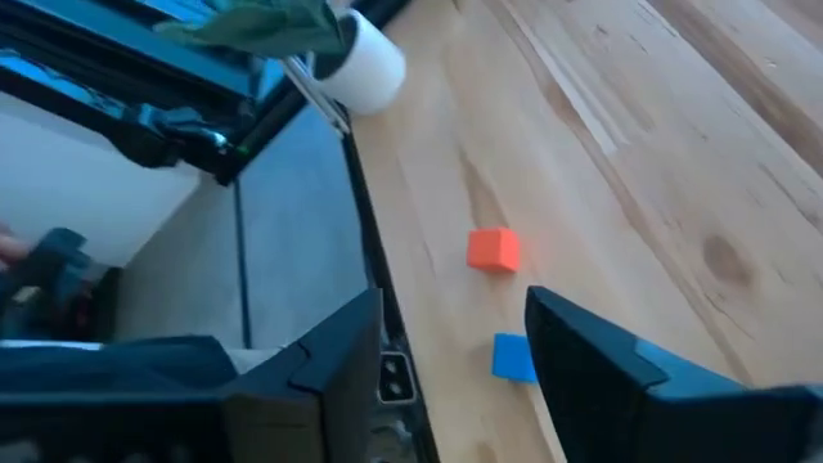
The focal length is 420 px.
(1) Turn the image a quarter turn anticlockwise: which of the red-orange bar block at pixel x=493, y=256 or the blue cube at pixel x=512, y=367 is then nearer the left-hand edge?
Solution: The red-orange bar block.
(2) Trimming the picture strip by strip from its bottom, does the red-orange bar block at pixel x=493, y=256 survive longer than the blue cube at pixel x=512, y=367?
Solution: Yes.
